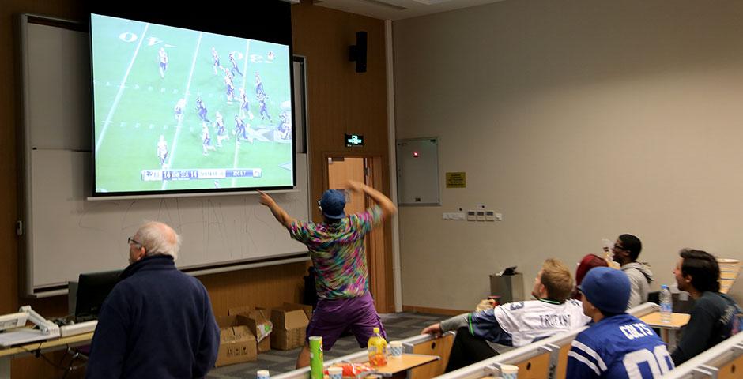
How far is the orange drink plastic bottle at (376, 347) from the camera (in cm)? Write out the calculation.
Opposite edges: (377, 327), (377, 367)
Actual size ≈ 18.3 cm
Size in pixels = 367 − 327 = 40 px
Focal length ≈ 720 px
Depth = focal length × actual size ÷ size in pixels = 720 × 18.3 ÷ 40 = 329.4 cm
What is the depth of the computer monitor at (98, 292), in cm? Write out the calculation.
Opposite edges: (105, 271), (75, 322)
Actual size ≈ 37.3 cm
Size in pixels = √((105 − 75)² + (322 − 271)²) = 59 px
Depth = focal length × actual size ÷ size in pixels = 720 × 37.3 ÷ 59 = 455.2 cm
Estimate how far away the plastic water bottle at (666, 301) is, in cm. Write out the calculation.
Opposite edges: (664, 284), (667, 323)
Actual size ≈ 25.1 cm
Size in pixels = √((667 − 664)² + (323 − 284)²) = 39 px
Depth = focal length × actual size ÷ size in pixels = 720 × 25.1 ÷ 39 = 463.4 cm
